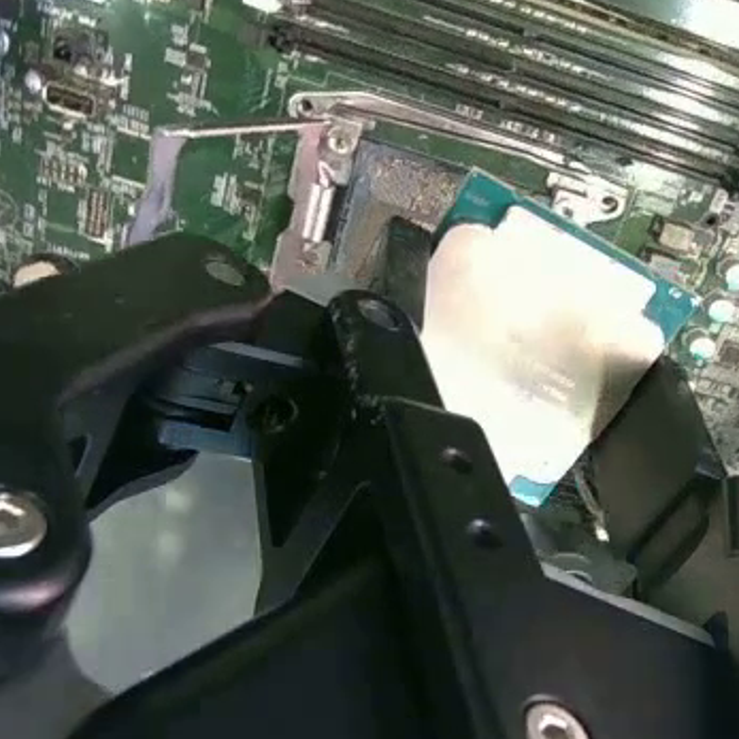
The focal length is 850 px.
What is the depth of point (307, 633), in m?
0.070
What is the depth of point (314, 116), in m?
0.245
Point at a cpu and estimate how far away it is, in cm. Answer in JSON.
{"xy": [542, 348], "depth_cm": 14.4}
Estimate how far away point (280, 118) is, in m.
0.246
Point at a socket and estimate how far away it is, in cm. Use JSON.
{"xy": [367, 205], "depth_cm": 25.5}
